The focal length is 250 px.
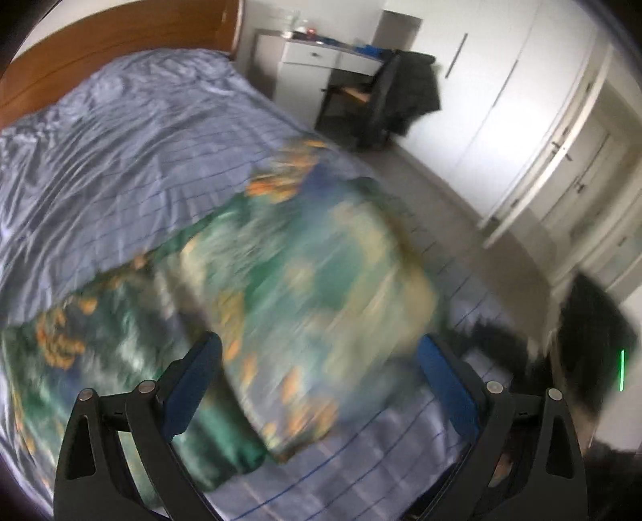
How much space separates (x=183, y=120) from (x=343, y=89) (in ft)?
5.193

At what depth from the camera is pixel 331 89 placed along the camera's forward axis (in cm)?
157.4

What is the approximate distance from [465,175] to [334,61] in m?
1.420

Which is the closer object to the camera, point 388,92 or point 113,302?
point 113,302

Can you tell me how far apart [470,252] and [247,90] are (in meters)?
1.707

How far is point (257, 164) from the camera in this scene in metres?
0.538

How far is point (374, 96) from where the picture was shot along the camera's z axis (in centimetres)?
149.8

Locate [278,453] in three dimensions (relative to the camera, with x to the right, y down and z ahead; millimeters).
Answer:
(-44, 207, 213)

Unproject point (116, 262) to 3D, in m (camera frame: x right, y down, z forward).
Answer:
(-0.325, -0.004, 0.303)

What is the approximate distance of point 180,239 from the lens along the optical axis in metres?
0.354

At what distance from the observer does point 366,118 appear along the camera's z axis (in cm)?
165.8

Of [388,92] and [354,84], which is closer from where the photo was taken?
[388,92]

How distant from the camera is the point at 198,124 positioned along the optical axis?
61.2 cm

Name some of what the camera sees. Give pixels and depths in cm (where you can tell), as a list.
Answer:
- dark jacket (397, 100): 148.4 cm
- white dresser (321, 76): 136.4 cm
- blue striped bedspread (120, 152): 47.2 cm
- large green garment (257, 305)

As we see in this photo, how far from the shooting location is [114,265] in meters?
0.298

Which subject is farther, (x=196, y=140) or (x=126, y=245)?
(x=196, y=140)

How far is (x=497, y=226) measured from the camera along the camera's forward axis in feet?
5.777

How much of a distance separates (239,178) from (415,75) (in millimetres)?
1719
